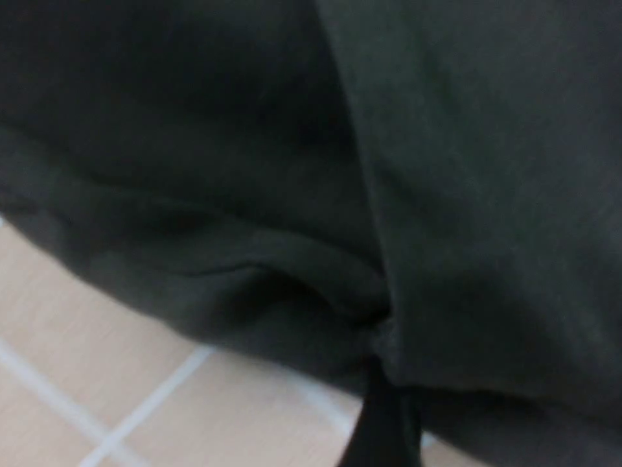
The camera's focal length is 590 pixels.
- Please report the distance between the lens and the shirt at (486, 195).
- About 11.9 cm
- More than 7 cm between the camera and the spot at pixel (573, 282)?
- Yep
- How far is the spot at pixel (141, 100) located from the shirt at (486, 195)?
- About 7.2 cm
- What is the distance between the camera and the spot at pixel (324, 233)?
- About 12.5 cm
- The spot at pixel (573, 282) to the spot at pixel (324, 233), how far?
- About 5.3 cm
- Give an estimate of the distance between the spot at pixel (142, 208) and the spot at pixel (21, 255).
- About 2.9 cm
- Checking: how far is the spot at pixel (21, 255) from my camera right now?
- About 12.8 cm
